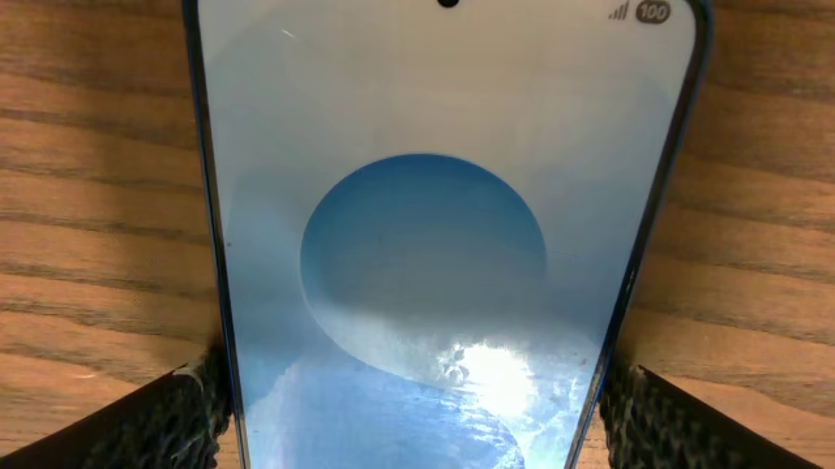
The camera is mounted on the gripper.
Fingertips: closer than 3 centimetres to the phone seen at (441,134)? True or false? False.
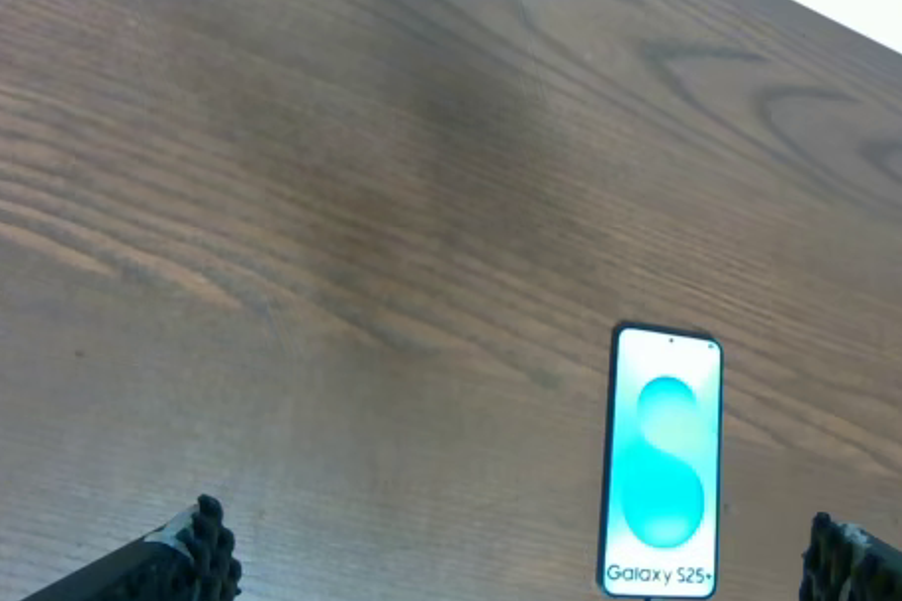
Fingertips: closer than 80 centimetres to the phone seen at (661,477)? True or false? True.
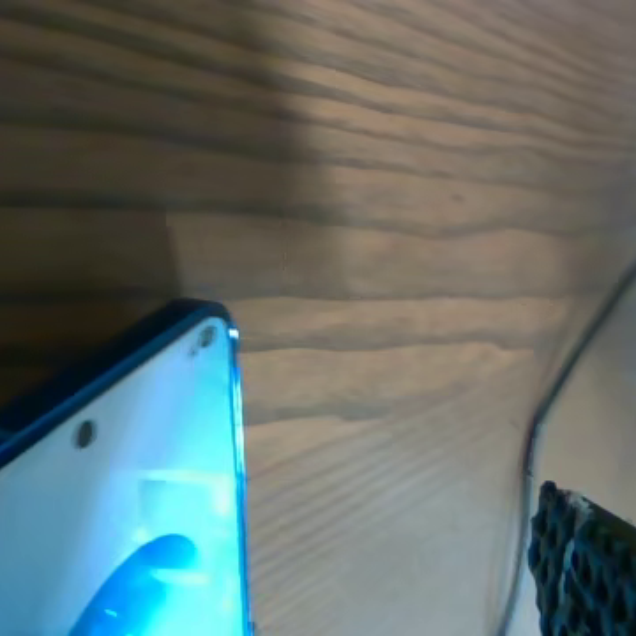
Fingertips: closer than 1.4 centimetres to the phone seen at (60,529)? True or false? False.
